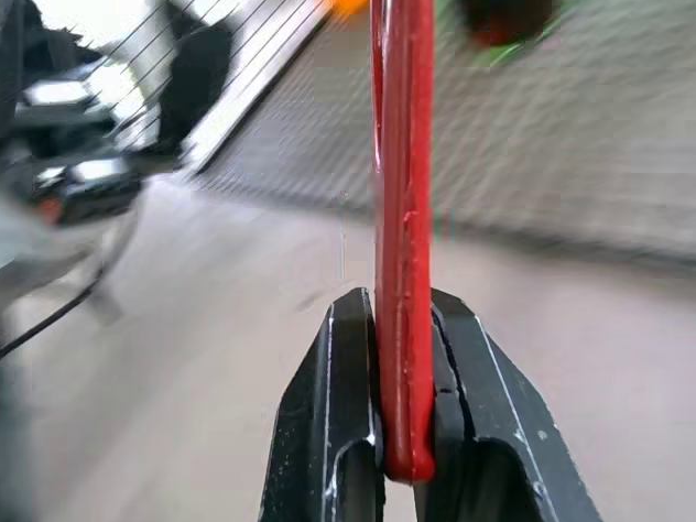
For the spot at pixel (221,139) and the spot at pixel (475,384), which is farther from the camera?
a: the spot at pixel (221,139) b: the spot at pixel (475,384)
a
What depth would a depth sensor at the camera report for the spot at pixel (337,373)?
a: 31 millimeters b: 66 millimeters
b
Estimate the distance between the camera and the spot at pixel (306,32).
a: 189 millimeters b: 625 millimeters c: 419 millimeters d: 281 millimeters
c
Compute the norm of the vector from the spot at pixel (319,107) to the spot at pixel (337,373).
a: 130 millimeters b: 285 millimeters c: 60 millimeters d: 623 millimeters
b
Range to the spot at pixel (319,107)?
a: 319 millimeters b: 171 millimeters c: 49 millimeters d: 91 millimeters
a
Along the viewing direction, how far away is the spot at pixel (456,313)?
a: 436 millimeters b: 77 millimeters c: 245 millimeters d: 138 millimeters
b
Estimate the distance between the camera and the spot at pixel (524,384).
a: 66 millimeters b: 43 millimeters
a
